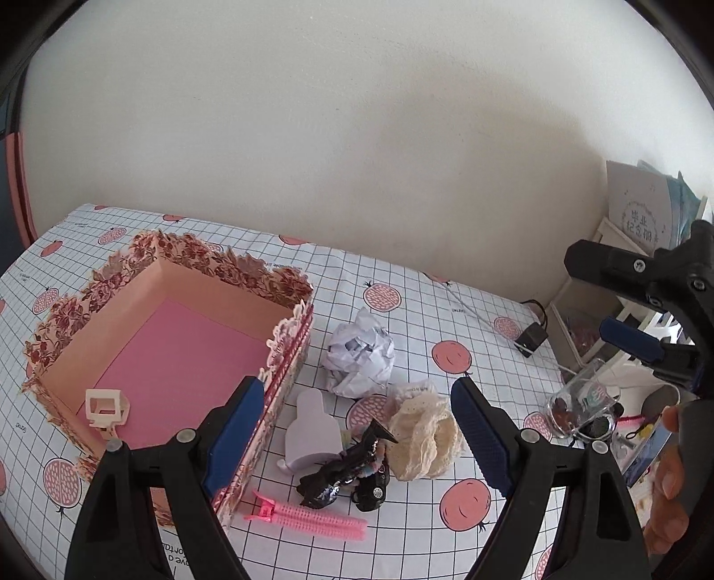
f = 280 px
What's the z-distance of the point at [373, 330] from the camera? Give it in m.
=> Approximately 0.30 meters.
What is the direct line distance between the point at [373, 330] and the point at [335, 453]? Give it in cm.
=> Approximately 14 centimeters.
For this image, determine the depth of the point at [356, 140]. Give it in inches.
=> Approximately 17 inches.
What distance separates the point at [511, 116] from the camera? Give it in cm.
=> Approximately 35 centimeters.
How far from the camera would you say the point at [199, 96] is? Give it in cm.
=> Approximately 37 centimeters.
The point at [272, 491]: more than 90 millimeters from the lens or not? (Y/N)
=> Y.
